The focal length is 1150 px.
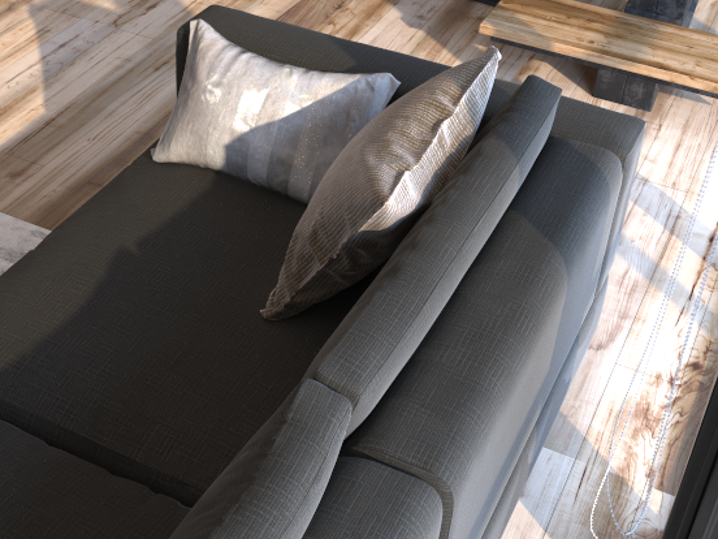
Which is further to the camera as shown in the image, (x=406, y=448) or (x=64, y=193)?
(x=64, y=193)

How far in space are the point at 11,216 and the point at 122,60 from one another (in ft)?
2.76

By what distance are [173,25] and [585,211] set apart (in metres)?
2.06

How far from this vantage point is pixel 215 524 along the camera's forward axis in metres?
1.32

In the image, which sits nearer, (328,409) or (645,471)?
(328,409)

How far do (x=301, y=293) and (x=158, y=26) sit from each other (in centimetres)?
192

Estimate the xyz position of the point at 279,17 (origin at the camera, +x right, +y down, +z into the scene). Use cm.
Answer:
(-26, -83, 376)

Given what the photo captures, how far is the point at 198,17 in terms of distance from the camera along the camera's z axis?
2480 mm

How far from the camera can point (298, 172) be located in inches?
89.0

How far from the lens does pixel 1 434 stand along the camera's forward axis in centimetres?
182

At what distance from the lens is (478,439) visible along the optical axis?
1.60 meters

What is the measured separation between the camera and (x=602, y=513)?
7.34 feet

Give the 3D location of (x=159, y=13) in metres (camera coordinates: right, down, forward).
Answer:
(-0.66, -0.84, 3.74)

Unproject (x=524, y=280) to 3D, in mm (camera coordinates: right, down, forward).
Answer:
(261, 17, 1836)

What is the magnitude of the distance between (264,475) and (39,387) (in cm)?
68

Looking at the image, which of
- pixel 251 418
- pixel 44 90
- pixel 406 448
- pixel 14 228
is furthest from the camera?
pixel 44 90

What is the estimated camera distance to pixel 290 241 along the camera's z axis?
2.04m

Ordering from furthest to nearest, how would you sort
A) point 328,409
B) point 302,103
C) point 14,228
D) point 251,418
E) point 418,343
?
point 14,228, point 302,103, point 251,418, point 418,343, point 328,409

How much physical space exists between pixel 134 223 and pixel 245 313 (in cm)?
33

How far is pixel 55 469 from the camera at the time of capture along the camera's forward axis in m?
1.76

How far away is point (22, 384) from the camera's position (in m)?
1.90

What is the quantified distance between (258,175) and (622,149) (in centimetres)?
71

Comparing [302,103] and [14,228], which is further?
[14,228]
